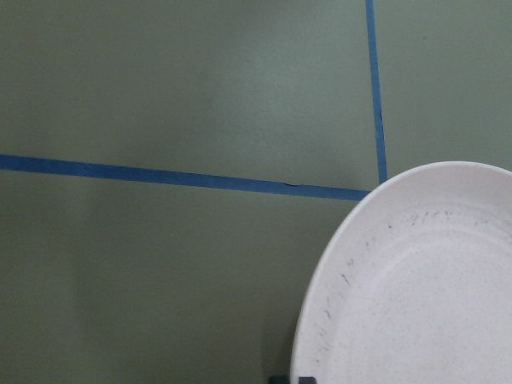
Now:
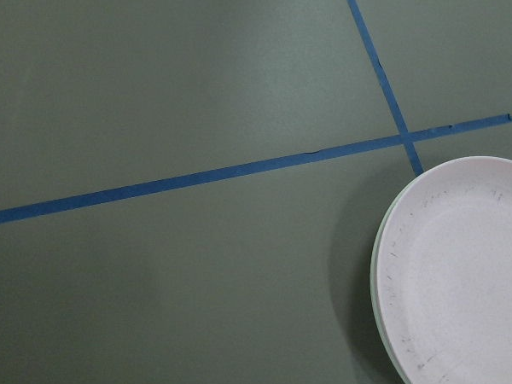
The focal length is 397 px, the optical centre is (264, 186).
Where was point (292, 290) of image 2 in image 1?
[230, 326]
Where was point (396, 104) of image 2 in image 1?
[384, 161]
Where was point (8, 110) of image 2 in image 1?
out of view
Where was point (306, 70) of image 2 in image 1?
[310, 97]
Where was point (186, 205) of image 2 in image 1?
[144, 202]
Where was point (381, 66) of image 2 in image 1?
[381, 118]
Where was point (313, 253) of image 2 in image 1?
[263, 292]
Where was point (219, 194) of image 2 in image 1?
[184, 202]
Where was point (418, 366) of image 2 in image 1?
out of view
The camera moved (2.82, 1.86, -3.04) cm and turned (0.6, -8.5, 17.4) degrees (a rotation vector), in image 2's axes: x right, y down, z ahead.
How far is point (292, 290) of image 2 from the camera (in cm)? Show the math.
In image 1: (230, 326)
Lens distortion: small
With the camera's turn undone = (230, 326) rotated by (-0.6, 8.5, -17.4) degrees = (333, 326)
Parallax in x = 333 - 292 = 41 px
Pixels from centre = 333 - 264 = 69 px
Depth = (focal length * move right - pixels from centre * move ahead) / parallax = (397 * 2.82 - 69 * (-3.04)) / 41 = (1119.54 - (-209.76)) / 41 = 1329.3 / 41 = 32.4 cm
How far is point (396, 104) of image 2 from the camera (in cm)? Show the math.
In image 1: (384, 161)
Lens distortion: small
With the camera's turn undone = (384, 161) rotated by (-0.6, 8.5, -17.4) degrees = (437, 118)
Parallax in x = 437 - 396 = 41 px
Pixels from centre = 437 - 264 = 173 px
Depth = (focal length * move right - pixels from centre * move ahead) / parallax = (397 * 2.82 - 173 * (-3.04)) / 41 = (1119.54 - (-525.92)) / 41 = 1645.46 / 41 = 40.1 cm
